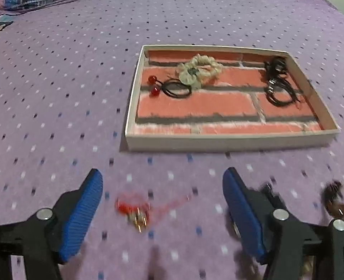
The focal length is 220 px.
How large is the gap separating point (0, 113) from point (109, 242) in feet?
1.12

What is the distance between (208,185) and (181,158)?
51 millimetres

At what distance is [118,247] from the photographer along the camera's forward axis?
0.702 feet

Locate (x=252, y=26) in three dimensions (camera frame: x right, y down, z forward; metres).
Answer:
(0.241, -0.323, 0.554)

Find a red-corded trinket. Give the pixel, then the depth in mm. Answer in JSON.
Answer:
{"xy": [133, 208], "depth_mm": 242}

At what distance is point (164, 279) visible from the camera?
0.19 m

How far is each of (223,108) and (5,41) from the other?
0.77 metres

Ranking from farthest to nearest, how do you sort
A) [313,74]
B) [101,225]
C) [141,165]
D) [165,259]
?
[313,74]
[141,165]
[101,225]
[165,259]

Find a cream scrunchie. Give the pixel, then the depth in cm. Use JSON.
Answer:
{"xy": [198, 68], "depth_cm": 38.0}

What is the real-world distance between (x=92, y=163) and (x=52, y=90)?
8.09 inches

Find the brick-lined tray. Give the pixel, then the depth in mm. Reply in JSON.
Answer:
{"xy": [232, 143], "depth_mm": 280}

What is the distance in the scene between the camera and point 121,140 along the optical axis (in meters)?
0.31

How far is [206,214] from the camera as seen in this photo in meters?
0.24

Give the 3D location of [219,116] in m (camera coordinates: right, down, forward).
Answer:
(0.073, -0.035, 0.335)

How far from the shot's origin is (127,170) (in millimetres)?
276

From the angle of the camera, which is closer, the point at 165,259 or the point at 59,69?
the point at 165,259

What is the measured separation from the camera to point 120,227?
0.23 m

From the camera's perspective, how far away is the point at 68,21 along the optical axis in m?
0.62

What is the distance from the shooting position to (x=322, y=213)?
0.23 meters

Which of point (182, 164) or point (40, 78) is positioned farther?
point (40, 78)

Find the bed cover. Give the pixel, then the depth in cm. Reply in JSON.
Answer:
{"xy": [17, 91], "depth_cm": 38.4}
